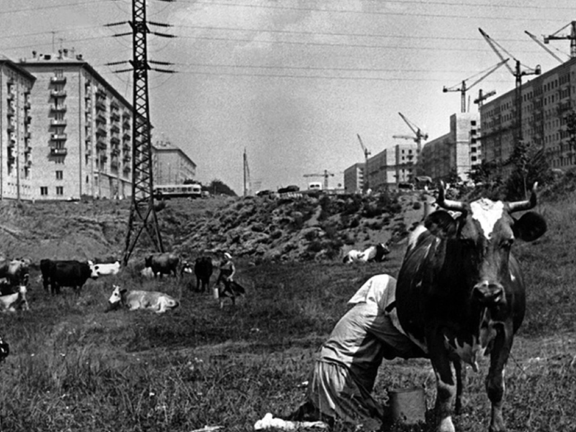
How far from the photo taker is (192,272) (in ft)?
116

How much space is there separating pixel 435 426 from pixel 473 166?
7130 cm

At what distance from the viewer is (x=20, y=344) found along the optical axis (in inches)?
635

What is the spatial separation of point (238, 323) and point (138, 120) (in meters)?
29.7

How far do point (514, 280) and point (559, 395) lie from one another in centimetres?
227

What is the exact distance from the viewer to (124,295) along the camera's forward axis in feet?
79.3

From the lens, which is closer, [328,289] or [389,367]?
[389,367]

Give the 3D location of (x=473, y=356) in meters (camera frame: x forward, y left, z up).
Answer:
(6.88, -1.59, -1.20)

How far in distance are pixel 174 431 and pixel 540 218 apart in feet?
13.0

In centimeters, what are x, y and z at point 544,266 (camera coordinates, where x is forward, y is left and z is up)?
(2193, -701, -138)

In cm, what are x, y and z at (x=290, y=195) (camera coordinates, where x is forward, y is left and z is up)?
(7081, -22, 177)

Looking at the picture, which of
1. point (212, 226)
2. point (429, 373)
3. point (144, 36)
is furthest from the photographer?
point (212, 226)

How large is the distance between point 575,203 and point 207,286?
16563 mm

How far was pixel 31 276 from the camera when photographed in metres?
38.8

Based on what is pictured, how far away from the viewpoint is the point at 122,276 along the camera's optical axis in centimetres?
3369

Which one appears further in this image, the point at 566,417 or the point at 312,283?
the point at 312,283

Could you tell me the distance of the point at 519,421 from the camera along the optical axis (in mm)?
7725

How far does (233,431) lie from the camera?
7677 mm

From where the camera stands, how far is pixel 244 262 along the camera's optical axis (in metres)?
41.3

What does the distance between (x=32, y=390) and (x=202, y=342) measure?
22.8 feet

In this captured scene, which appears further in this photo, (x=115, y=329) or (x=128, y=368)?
(x=115, y=329)

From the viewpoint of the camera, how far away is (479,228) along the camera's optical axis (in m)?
6.55

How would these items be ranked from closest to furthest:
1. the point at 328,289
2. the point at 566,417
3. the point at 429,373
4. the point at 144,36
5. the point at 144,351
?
the point at 566,417
the point at 429,373
the point at 144,351
the point at 328,289
the point at 144,36
